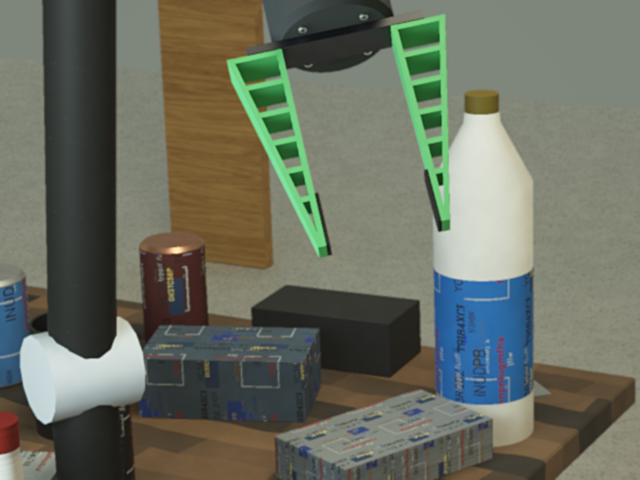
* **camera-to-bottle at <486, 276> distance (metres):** 1.6
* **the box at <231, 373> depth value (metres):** 1.7
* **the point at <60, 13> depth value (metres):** 1.3
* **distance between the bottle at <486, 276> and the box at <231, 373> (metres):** 0.3
